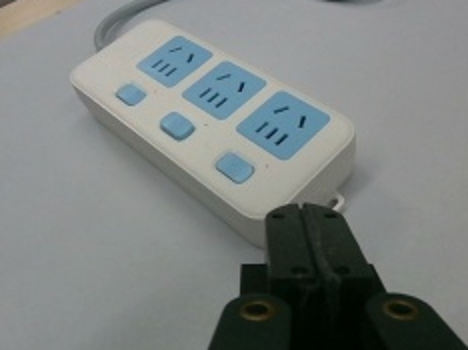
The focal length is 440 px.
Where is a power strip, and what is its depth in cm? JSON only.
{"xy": [253, 145], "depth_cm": 20.6}
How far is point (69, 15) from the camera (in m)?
0.350
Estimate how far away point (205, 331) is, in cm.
19.2
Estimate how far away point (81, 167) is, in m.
0.254
